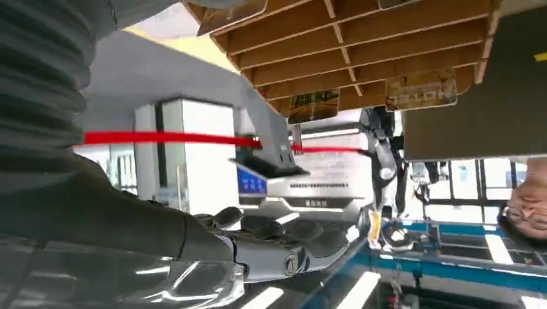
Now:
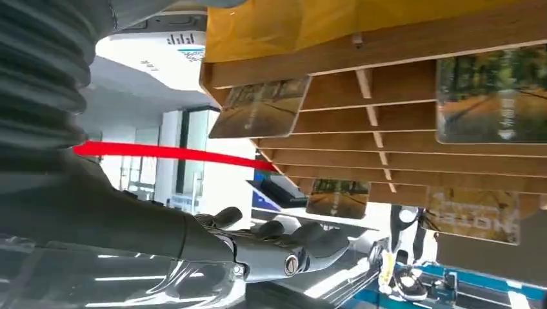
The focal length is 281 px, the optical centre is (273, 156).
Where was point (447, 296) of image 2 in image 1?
[433, 247]
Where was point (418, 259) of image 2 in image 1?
[401, 212]
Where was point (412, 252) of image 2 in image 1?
[395, 206]
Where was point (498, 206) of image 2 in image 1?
[441, 80]
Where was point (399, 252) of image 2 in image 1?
[383, 208]
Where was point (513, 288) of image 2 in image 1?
[489, 231]
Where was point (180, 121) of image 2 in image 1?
[154, 116]
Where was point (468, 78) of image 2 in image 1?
out of view
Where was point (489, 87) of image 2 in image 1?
out of view
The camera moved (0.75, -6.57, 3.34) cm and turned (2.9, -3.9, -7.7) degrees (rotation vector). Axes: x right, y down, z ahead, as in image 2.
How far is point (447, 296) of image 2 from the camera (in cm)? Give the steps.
Match in image 1: (433, 247)
Lens distortion: small
Without the rotation = (433, 247) rotated by (-2.9, 3.9, 7.7) degrees = (447, 291)
Disparity in y = 291 - 296 = -5 px, too small to triangulate
Estimated depth ≈ 383.9 cm
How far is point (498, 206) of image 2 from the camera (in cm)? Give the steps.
Match in image 1: (441, 80)
Lens distortion: small
Without the rotation = (441, 80) rotated by (-2.9, 3.9, 7.7) degrees = (474, 117)
Disparity in y = 117 - 206 = -89 px
Pixels from centre = 117 - 156 = -39 px
Depth = (focal length * move down - pixels from centre * move ahead) / disparity = (281 * (-6.57) - (-39) * 3.34) / (-89) = (-1846.17 - (-130.26)) / (-89) = -1715.91 / (-89) = 19.3 cm
